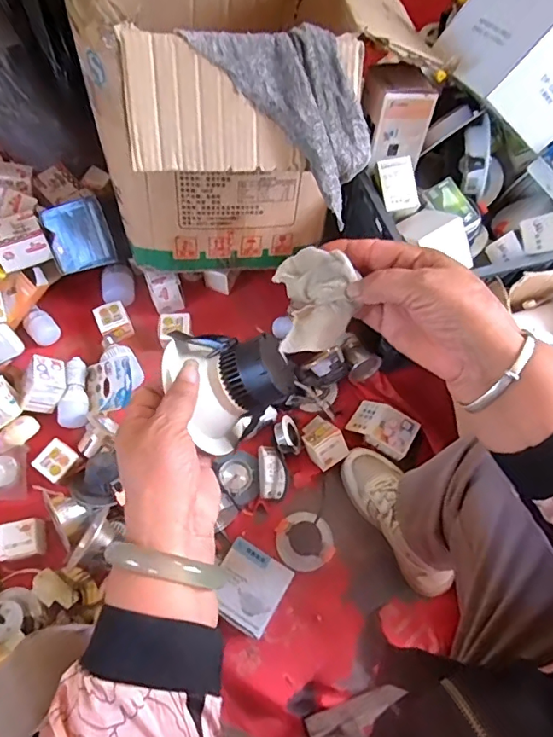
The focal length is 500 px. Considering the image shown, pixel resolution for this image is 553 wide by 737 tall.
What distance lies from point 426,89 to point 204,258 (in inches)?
16.43

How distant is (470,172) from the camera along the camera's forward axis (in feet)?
2.517

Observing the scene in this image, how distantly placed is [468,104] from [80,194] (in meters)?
0.757

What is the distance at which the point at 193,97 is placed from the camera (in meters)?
0.599

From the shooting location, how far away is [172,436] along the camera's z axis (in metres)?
0.314

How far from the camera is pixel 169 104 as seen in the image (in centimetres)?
59.5

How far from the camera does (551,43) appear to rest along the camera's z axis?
0.629 metres

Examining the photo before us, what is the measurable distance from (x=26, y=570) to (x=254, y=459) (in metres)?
0.382

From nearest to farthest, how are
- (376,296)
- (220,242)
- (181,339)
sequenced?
(376,296), (181,339), (220,242)

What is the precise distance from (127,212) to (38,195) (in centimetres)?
35.1

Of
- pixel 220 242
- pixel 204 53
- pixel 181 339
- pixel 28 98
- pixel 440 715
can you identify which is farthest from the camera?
pixel 28 98

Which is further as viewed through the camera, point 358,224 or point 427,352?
point 358,224

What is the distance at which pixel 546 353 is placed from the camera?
0.305 metres

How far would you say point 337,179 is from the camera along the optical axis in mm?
654

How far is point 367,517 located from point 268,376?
511 mm

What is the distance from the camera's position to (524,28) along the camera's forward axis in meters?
0.651

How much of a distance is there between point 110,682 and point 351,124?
2.072 ft

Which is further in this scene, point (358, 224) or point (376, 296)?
point (358, 224)

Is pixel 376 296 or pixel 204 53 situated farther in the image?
pixel 204 53

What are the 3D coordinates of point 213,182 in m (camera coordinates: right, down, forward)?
(-0.091, -0.271, 0.723)

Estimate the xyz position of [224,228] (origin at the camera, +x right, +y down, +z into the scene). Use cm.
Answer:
(-8.2, -22.3, 78.6)

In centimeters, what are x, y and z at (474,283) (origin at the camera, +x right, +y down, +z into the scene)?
(12.7, -5.4, 31.6)

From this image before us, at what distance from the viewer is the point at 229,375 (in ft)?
1.207
